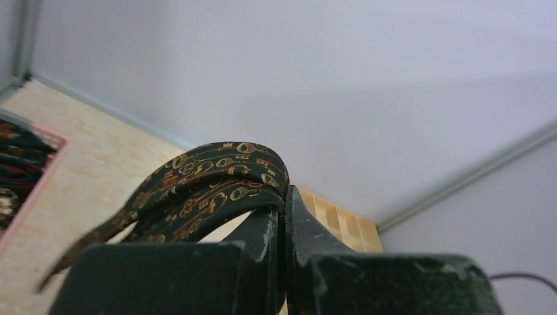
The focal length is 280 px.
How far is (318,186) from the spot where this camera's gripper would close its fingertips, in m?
0.83

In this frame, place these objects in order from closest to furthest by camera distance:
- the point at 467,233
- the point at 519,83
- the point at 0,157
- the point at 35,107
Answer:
1. the point at 0,157
2. the point at 35,107
3. the point at 519,83
4. the point at 467,233

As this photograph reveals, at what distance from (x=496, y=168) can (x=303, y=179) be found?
0.61 metres

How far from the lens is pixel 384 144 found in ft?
2.77

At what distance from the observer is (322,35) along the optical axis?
0.62m

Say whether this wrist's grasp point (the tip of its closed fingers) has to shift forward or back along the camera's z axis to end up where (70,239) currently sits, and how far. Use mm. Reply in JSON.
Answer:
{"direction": "forward", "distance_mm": 352}

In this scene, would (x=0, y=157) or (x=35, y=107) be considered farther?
(x=35, y=107)

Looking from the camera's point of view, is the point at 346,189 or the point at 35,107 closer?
the point at 35,107

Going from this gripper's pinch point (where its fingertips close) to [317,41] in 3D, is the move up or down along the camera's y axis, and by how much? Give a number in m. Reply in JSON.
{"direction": "up", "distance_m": 0.278}

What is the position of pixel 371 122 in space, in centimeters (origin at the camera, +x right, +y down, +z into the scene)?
(24.6, -9.8, 78.8)

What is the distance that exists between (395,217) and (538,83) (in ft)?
1.97

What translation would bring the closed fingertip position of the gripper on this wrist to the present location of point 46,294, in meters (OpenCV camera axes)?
(-0.370, 0.196, 0.291)

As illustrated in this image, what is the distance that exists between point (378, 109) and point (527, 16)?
35.7cm

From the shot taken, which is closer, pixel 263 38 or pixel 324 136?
pixel 263 38

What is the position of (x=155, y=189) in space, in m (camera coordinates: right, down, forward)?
(-0.066, 0.017, 0.147)

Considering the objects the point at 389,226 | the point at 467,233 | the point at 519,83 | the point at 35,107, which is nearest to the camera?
the point at 35,107

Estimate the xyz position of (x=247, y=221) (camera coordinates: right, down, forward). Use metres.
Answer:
(-0.012, 0.022, 0.097)

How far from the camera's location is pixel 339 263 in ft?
0.11

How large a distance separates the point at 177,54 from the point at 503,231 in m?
0.99

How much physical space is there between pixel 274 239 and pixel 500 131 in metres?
0.98

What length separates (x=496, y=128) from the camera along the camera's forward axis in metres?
0.81

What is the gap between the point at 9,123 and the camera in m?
0.49

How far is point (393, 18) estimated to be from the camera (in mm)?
600

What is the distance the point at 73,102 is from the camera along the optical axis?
66.7cm

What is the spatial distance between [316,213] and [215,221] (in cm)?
89.2

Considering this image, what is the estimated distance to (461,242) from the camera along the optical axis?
87.3 centimetres

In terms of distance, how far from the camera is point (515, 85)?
2.348ft
